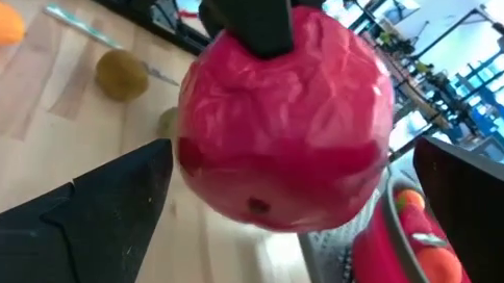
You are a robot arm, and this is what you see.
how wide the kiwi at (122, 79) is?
about 7.0 centimetres
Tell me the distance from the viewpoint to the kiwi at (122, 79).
about 44.6 centimetres
